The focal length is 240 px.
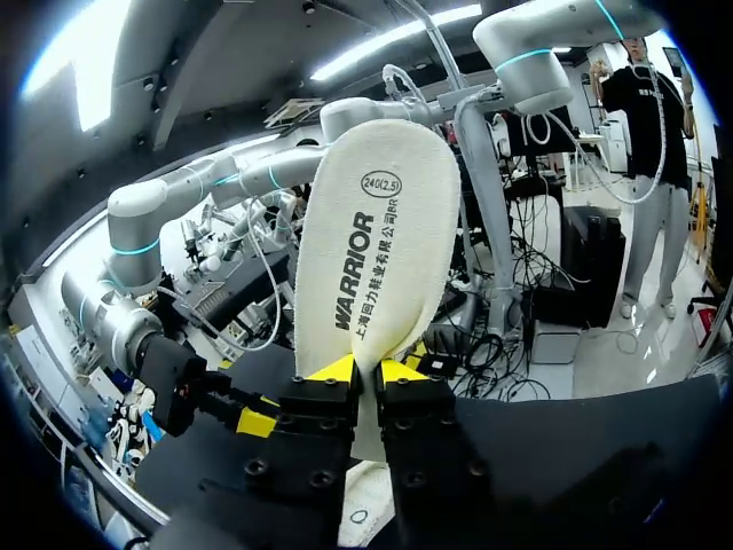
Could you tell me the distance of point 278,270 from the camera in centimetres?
138.0

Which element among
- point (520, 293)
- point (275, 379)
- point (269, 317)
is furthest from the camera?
point (269, 317)

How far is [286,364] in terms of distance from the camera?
1.731ft

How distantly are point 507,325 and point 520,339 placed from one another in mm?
101

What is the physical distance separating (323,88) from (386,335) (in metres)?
4.922

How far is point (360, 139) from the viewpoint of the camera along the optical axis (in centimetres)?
10.0

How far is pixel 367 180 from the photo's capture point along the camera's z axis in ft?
0.332

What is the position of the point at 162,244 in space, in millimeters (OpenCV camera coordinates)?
(-3467, -418, 2951)

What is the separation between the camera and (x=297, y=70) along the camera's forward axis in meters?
2.917

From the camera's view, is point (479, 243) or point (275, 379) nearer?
point (275, 379)

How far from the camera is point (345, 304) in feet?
0.357

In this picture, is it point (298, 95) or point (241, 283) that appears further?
point (298, 95)

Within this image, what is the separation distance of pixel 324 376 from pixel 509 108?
2.704 feet

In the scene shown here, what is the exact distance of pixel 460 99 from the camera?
2.034 feet

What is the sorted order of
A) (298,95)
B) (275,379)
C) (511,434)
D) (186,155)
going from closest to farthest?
(511,434) → (275,379) → (186,155) → (298,95)

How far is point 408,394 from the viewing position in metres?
0.076

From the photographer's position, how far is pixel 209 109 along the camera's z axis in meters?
3.028

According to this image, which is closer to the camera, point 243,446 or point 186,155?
point 243,446

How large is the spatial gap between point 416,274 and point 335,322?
0.143 feet

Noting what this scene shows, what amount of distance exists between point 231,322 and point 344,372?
1372mm

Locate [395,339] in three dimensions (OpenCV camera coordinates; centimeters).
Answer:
(1.2, 3.1, 10.4)

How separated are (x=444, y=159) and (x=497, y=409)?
34.2 cm

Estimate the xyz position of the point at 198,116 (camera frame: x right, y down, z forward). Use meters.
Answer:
(-3.176, -2.865, 2.995)
